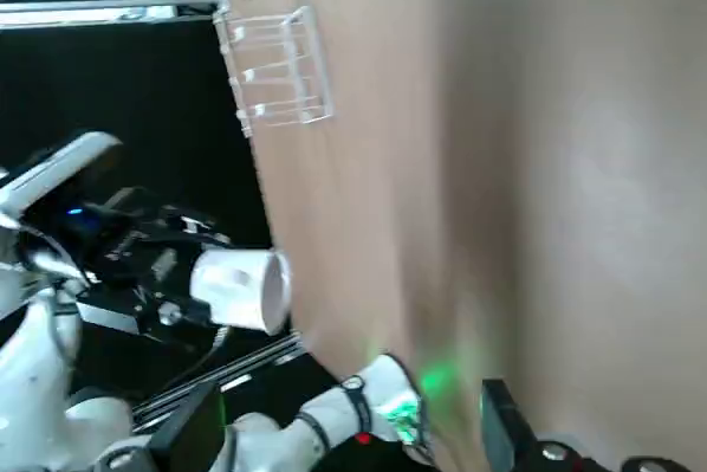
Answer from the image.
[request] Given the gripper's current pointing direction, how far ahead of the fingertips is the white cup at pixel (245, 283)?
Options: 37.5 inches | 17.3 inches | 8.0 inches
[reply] 8.0 inches
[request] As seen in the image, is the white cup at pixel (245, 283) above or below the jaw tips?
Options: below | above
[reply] above
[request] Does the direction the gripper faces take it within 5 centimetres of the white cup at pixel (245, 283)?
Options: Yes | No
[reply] No
